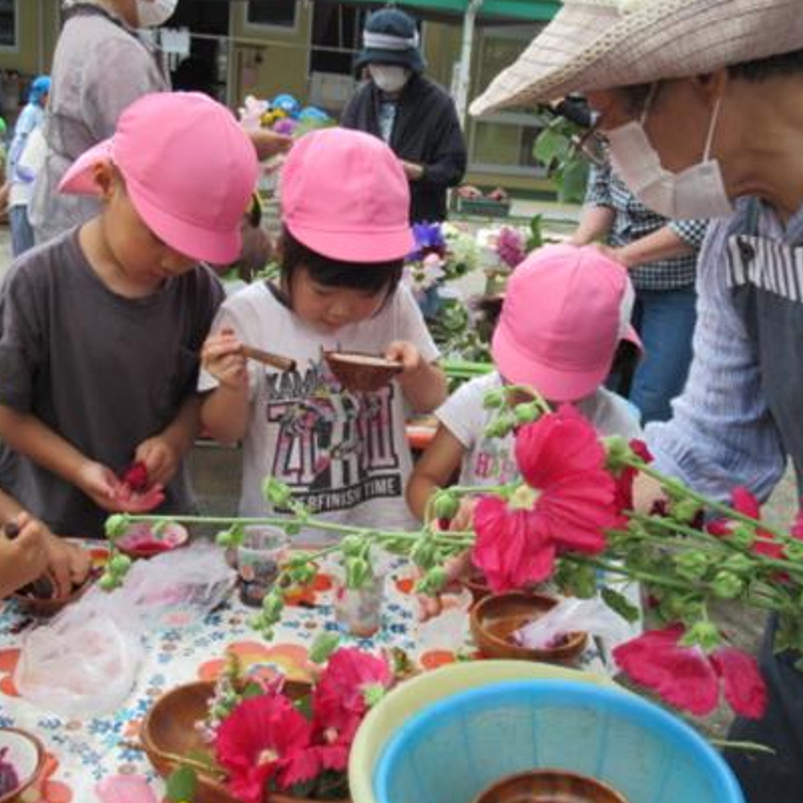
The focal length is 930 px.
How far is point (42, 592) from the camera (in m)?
1.616
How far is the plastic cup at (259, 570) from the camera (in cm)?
173.8
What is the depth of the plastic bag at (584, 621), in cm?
157.9
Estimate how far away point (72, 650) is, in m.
1.459
